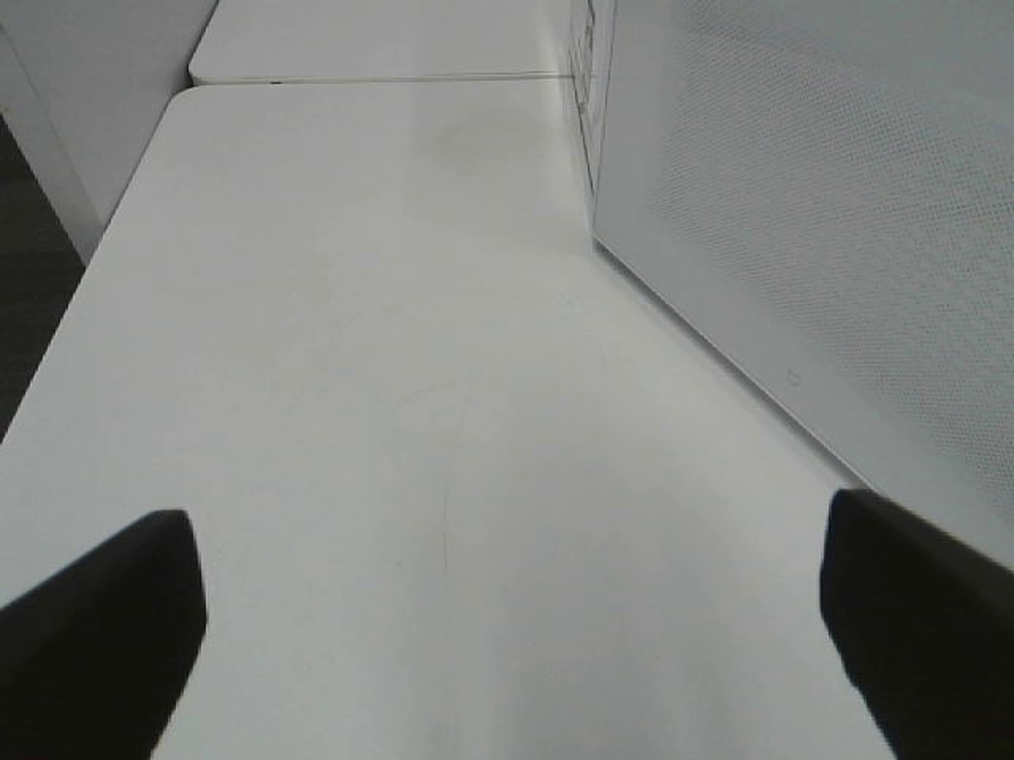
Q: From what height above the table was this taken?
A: The camera is at 351mm.
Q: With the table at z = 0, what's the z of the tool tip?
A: I'd estimate 241mm.
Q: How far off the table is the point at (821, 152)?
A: Its height is 159mm.
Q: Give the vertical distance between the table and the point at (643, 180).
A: It's 80mm up.
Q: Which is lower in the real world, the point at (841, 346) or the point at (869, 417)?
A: The point at (869, 417) is lower.
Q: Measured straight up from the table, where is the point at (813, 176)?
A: It's 146mm up.
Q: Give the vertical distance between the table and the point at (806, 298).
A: Its height is 85mm.
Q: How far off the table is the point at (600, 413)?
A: It's 0mm up.
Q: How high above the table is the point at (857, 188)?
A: It's 153mm up.
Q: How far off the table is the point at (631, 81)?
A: Its height is 132mm.
